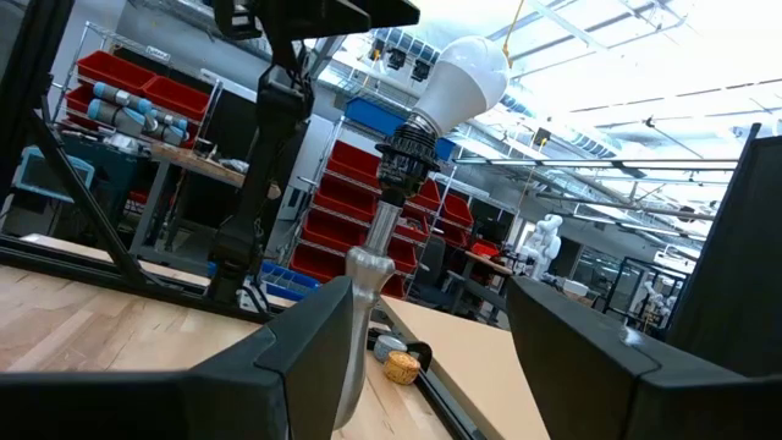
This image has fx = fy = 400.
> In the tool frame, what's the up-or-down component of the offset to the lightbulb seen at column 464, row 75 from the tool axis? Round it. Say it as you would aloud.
Up six centimetres.
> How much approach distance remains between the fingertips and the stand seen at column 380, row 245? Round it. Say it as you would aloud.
Nineteen centimetres.
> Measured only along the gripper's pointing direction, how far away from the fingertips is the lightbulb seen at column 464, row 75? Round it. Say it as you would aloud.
Twenty-two centimetres.
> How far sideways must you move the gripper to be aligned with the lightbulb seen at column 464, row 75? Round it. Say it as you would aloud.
Right four centimetres.
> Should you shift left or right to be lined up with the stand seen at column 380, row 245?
Left.
